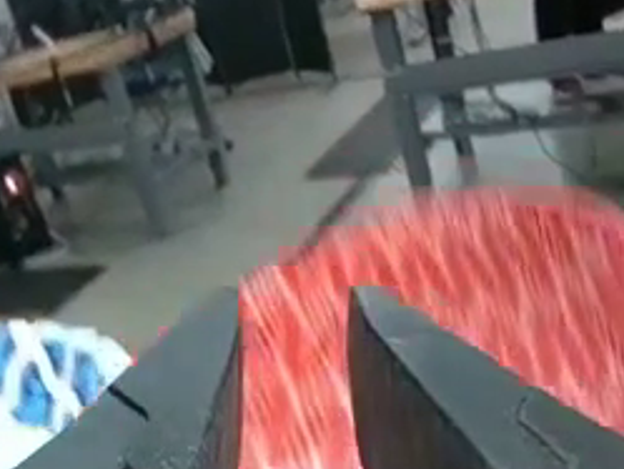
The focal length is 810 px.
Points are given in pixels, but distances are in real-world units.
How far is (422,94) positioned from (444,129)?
0.873 ft

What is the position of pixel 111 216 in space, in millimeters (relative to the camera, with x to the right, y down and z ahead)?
(-1019, -90, 4034)

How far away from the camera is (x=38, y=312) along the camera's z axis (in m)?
3.216

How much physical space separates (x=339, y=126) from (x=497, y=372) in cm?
454.0

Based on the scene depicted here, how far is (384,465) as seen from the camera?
0.090 metres

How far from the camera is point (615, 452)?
6.6cm

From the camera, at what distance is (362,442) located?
9.8 cm

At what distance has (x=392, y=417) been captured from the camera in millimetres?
87

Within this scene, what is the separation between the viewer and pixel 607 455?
0.065 meters

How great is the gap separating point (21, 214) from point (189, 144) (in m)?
0.894

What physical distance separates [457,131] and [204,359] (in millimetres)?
3335

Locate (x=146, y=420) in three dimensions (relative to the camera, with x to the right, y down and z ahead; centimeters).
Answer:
(-1.4, 1.6, 6.9)

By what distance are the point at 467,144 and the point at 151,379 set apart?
367.4 centimetres

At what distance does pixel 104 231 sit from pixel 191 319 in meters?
3.928

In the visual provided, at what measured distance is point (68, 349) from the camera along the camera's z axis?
302 millimetres

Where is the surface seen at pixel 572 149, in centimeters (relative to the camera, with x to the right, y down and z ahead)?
(101.8, -34.0, 330.2)

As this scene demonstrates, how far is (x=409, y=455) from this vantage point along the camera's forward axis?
8.1 centimetres

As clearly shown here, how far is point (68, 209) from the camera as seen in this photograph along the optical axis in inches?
167.32
